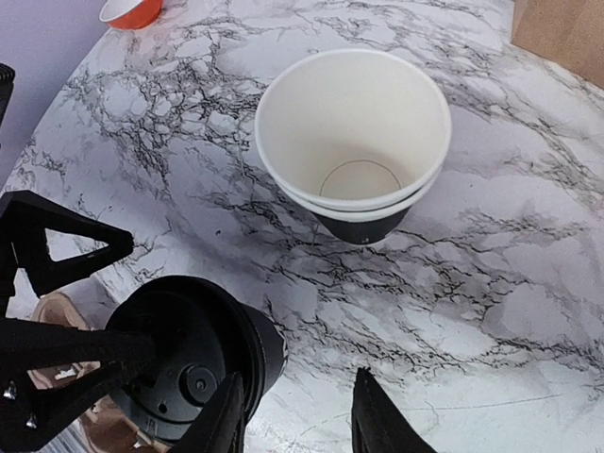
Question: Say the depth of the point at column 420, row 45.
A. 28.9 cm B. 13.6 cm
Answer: A

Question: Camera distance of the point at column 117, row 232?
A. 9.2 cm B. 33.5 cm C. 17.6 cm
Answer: C

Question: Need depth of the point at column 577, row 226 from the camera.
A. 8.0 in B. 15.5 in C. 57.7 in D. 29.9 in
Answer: A

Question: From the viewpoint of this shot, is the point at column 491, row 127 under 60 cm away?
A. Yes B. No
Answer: A

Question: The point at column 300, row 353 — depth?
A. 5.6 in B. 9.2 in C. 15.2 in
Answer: B

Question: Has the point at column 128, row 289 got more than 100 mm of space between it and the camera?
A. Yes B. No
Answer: A

